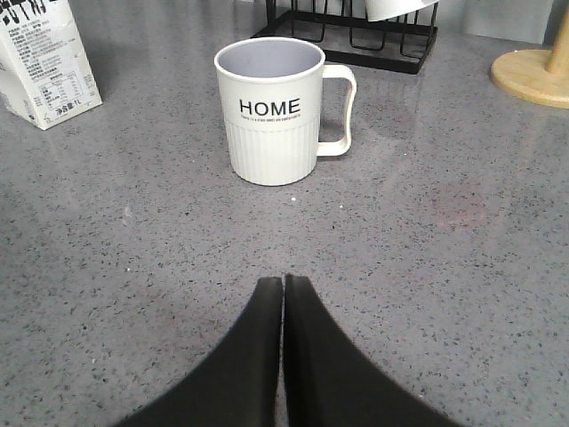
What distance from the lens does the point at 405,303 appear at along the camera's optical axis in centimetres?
27.4

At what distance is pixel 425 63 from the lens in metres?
0.552

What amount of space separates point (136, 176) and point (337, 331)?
0.332 m

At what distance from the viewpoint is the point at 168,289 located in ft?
0.942

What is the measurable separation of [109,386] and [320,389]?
21.2 centimetres

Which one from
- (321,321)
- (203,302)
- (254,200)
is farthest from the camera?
(254,200)

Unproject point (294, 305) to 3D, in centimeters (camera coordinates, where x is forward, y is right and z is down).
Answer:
(9.6, 0.3, 2.2)

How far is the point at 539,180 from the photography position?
36.6cm

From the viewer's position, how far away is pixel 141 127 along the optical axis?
1.493ft

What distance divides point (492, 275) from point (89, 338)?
0.257 metres

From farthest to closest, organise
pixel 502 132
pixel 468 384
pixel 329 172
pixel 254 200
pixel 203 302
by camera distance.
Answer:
1. pixel 502 132
2. pixel 329 172
3. pixel 254 200
4. pixel 203 302
5. pixel 468 384

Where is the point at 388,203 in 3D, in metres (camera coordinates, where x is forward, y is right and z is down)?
(0.347, 0.085, 0.000)

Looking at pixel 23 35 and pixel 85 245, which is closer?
pixel 85 245

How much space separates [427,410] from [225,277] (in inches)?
9.50

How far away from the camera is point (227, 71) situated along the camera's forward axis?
0.348m

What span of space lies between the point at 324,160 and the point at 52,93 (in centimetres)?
28.4

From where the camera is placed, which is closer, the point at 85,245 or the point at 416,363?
the point at 416,363

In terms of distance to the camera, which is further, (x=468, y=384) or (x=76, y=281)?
(x=76, y=281)

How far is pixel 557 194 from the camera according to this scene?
352 mm

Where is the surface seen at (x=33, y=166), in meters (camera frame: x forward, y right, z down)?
(0.408, -0.230, -0.034)

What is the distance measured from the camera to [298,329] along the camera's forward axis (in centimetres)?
8.6

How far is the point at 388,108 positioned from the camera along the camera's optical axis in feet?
1.530
